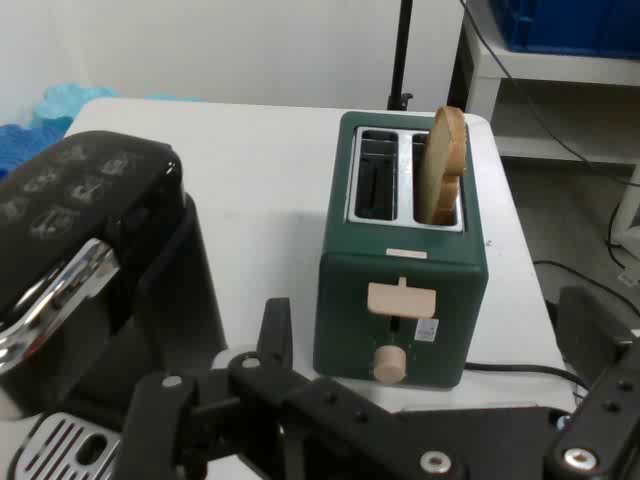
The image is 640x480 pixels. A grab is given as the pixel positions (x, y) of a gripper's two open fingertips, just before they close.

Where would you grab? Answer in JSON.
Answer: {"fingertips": [[424, 151], [471, 153]]}

